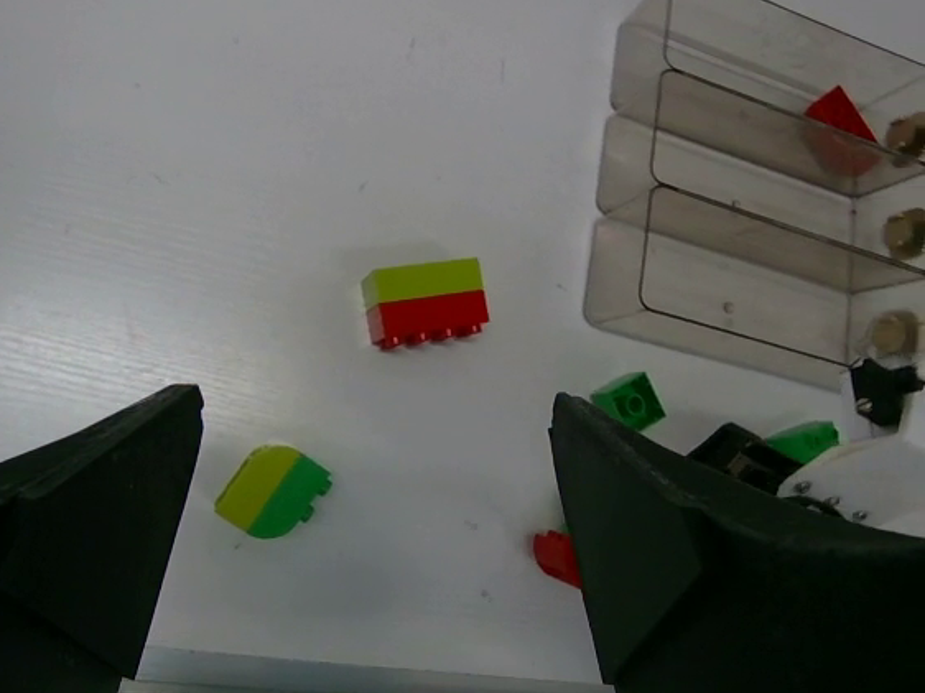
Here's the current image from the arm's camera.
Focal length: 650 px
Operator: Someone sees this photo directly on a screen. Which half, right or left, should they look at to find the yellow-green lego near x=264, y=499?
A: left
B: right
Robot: A
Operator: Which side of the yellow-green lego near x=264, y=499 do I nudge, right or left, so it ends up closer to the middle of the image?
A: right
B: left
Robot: B
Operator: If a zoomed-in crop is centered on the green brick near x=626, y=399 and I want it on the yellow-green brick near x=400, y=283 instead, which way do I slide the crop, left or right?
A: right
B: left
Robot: B
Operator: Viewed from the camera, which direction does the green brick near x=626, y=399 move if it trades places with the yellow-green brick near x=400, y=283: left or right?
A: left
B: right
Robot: A
